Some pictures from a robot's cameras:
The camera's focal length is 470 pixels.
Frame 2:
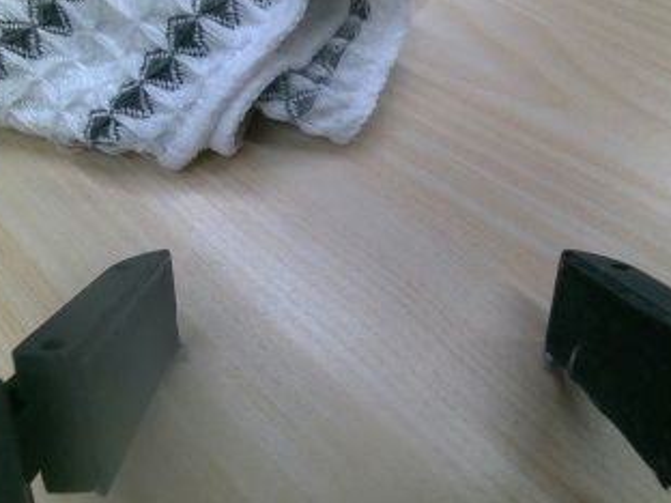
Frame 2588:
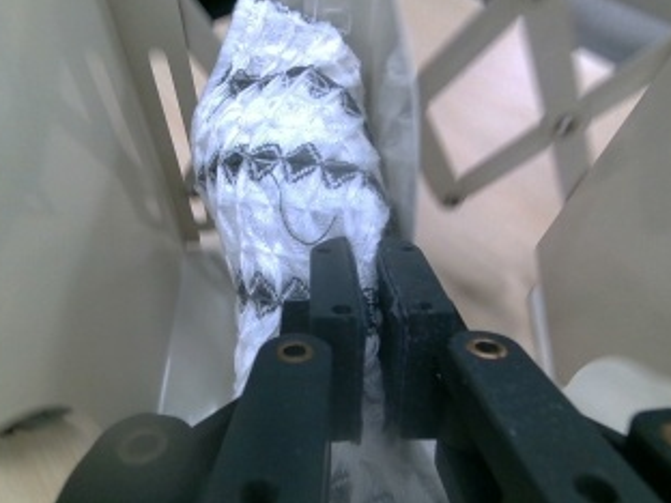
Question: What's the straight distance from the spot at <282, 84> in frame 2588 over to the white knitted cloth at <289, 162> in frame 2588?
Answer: 3.1 centimeters.

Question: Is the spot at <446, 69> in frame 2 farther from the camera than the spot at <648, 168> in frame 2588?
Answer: Nope.

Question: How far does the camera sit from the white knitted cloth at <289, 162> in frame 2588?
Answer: 12.1 centimeters.

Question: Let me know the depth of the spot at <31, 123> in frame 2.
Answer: 12.0 centimeters.

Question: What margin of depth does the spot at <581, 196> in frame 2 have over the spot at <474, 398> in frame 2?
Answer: 2.5 centimeters.

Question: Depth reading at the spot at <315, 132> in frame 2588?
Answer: 12.6 centimeters.

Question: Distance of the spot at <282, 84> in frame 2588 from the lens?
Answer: 13.7 centimeters.

